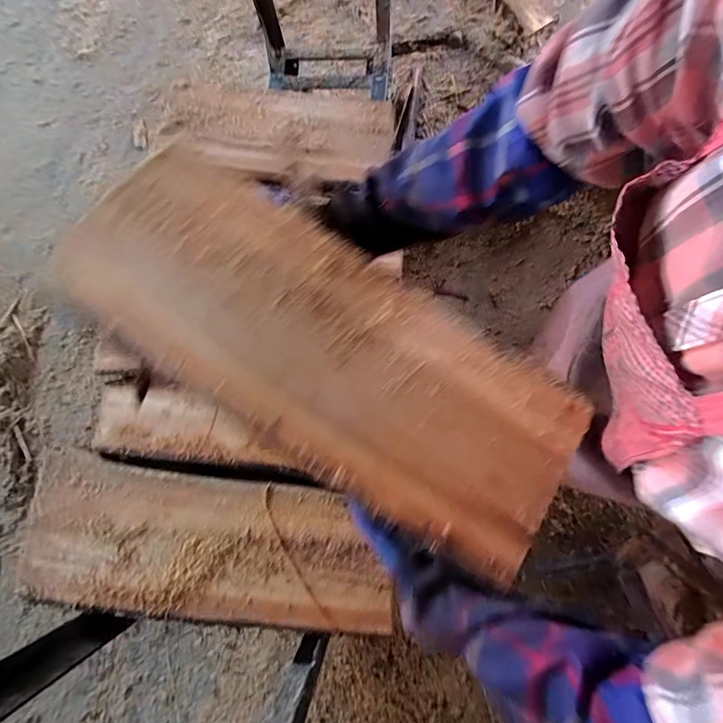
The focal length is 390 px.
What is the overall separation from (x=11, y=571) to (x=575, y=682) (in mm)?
1896

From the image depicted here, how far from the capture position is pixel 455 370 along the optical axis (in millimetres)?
373

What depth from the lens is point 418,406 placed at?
365 mm

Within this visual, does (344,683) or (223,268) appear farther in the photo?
(344,683)

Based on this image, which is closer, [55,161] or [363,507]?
[363,507]

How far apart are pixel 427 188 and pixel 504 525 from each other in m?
0.324

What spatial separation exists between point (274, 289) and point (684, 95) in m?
0.334

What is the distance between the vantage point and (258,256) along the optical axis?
0.400 m

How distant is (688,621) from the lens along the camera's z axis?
931mm

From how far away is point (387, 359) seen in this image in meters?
0.373

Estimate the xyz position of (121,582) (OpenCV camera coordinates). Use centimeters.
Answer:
(-41.7, 38.4, 67.6)

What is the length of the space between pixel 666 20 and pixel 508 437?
0.984ft

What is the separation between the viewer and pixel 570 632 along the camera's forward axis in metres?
0.288

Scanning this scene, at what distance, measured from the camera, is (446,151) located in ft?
1.216

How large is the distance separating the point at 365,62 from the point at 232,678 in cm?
211.6

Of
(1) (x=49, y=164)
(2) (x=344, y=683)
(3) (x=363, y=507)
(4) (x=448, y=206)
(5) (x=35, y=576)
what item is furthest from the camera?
(1) (x=49, y=164)

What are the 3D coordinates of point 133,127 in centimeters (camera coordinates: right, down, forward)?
(-100.6, -103.3, 171.8)

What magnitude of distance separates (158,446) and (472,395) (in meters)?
0.607

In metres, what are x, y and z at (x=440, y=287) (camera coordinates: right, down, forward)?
(0.282, -0.263, 1.386)

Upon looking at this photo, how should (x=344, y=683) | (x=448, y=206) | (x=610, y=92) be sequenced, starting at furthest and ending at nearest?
(x=344, y=683)
(x=448, y=206)
(x=610, y=92)

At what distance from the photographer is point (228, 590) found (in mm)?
655

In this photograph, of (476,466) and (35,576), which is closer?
(476,466)

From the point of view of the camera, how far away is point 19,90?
5.973 feet
